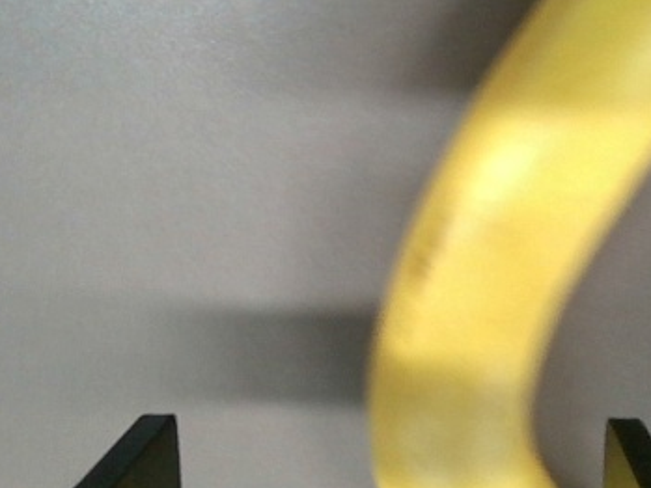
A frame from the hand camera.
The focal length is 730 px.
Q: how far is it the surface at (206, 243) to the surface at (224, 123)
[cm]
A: 3.3
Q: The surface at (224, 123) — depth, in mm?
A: 187
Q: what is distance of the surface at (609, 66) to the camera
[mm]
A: 131
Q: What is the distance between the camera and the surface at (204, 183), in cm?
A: 19.4
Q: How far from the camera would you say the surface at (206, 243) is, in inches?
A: 7.8
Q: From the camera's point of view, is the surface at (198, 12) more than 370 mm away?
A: no
